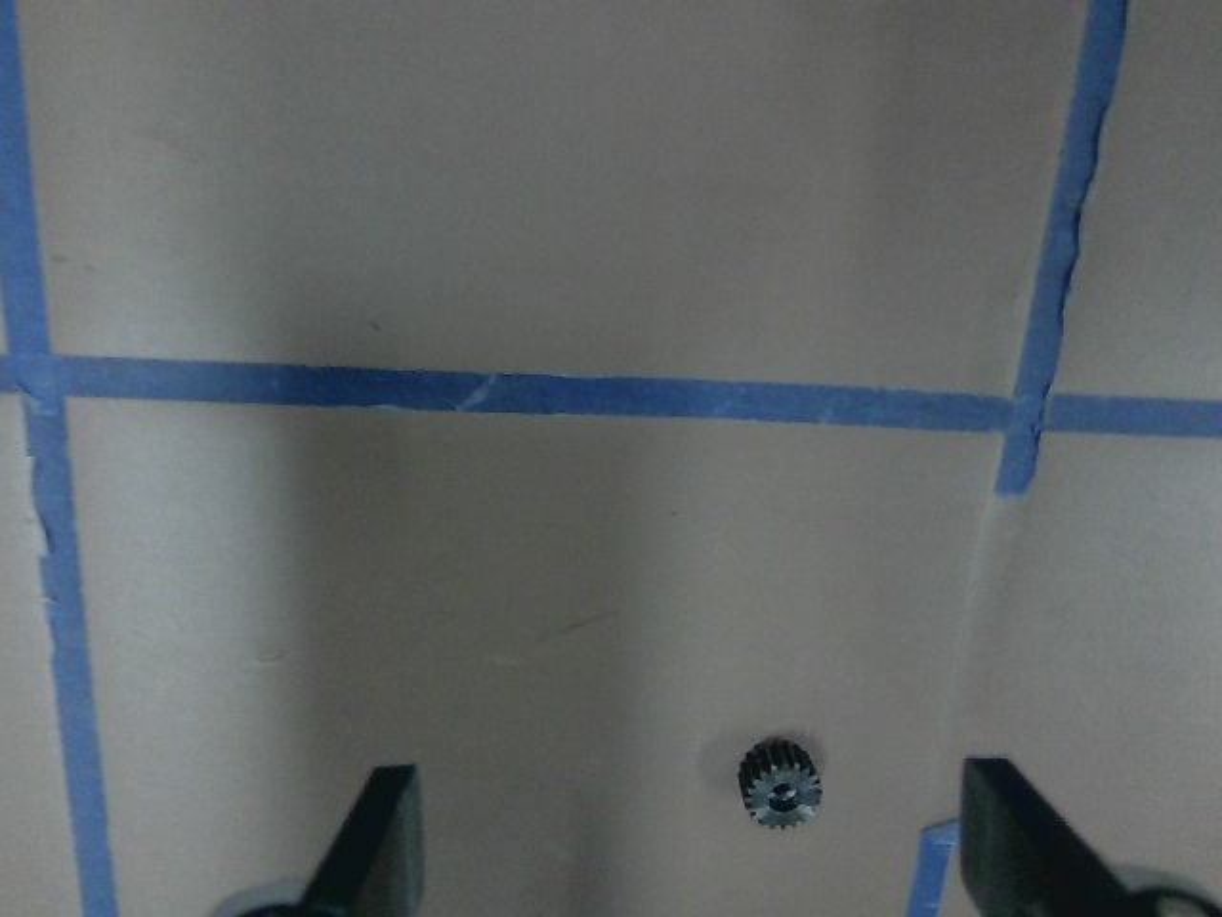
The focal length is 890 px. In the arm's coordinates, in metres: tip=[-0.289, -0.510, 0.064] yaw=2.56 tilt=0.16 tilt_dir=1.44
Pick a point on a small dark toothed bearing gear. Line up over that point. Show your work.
Small dark toothed bearing gear: at (778, 778)
Going straight down, the gripper lands at: (644, 608)
Error right in the picture ~ 0.035 m
Error up in the picture ~ -0.049 m
Picture right, in the arm's axes = (cos(yaw), sin(yaw)) = (cos(2.56), sin(2.56)) = (-0.836, 0.549)
Picture up, in the arm's axes = (-sin(yaw), cos(yaw)) = (-0.549, -0.836)
Move = error right * picture right + error up * picture up = 0.035 * (-0.836, 0.549) + (-0.049) * (-0.549, -0.836) = (-0.002, 0.060) m
Goal = tip + move = (-0.289, -0.510) + (-0.002, 0.060) = (-0.291, -0.450) m
Distance to move = sqrt((-0.002)**2 + 0.060**2) = 0.060 m
Lined up to begin with (within 0.02 m)? 0.060 >= 0.02, so no
